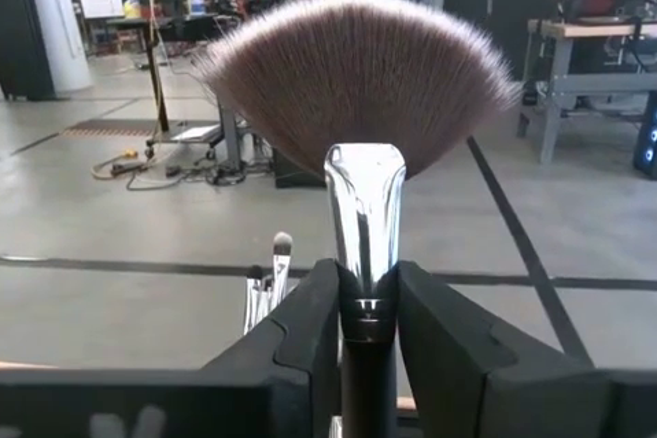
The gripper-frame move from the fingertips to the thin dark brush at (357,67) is 0.3 centimeters to the left, 4.8 centimeters up and 1.5 centimeters forward.
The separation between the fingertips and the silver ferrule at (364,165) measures 2.8 centimeters.
